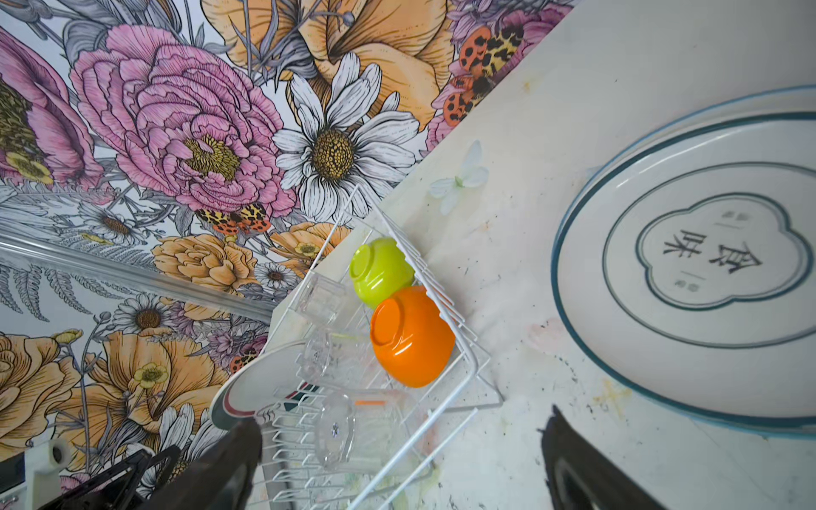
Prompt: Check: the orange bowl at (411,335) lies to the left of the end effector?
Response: Nope

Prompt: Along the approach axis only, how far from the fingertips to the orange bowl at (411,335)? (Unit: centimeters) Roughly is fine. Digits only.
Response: 18

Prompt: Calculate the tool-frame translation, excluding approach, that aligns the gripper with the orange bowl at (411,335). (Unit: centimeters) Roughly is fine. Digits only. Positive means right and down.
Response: (1, 10)

